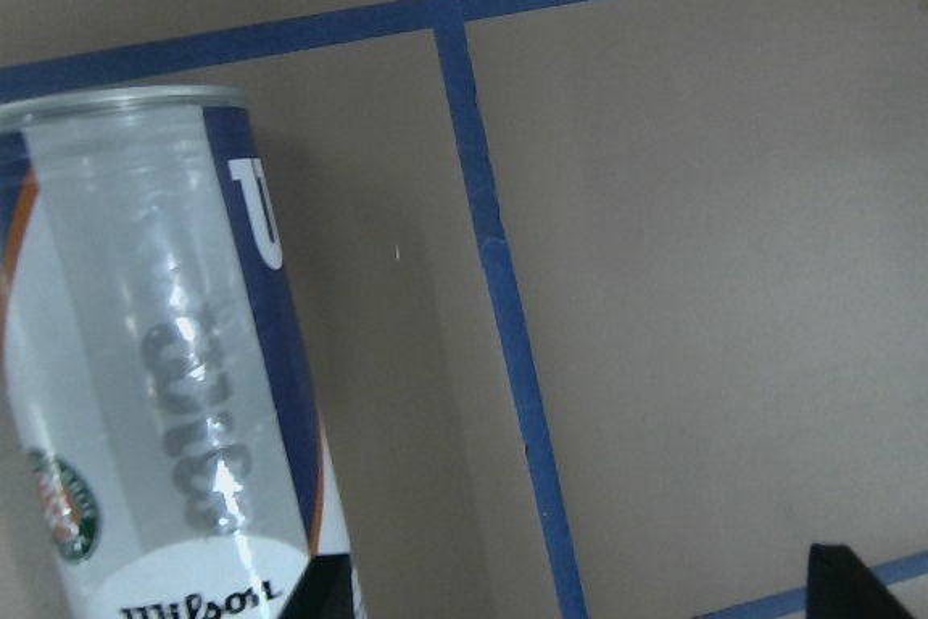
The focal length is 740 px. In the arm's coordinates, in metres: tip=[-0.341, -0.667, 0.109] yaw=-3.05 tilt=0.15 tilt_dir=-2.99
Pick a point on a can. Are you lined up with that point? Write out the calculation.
Can: at (158, 381)
Spot straight below the gripper: (510, 438)
Offset right in the picture ≈ -0.092 m
Offset up in the picture ≈ 0.040 m
Picture right, in the arm's axes = (cos(yaw), sin(yaw)) = (cos(-3.05), sin(-3.05)) = (-0.996, -0.091)
Picture up, in the arm's axes = (-sin(yaw), cos(yaw)) = (0.091, -0.996)
Move = offset right · picture right + offset up · picture up = -0.092 · (-0.996, -0.091) + 0.040 · (0.091, -0.996) = (0.095, -0.031) m
Target = tip + move = (-0.341, -0.667) + (0.095, -0.031) = (-0.246, -0.698) m
Distance to move = √(0.095² + (-0.031)²) = 0.100 m
Lined up (within 0.02 m)? 0.100 ≥ 0.02, so no
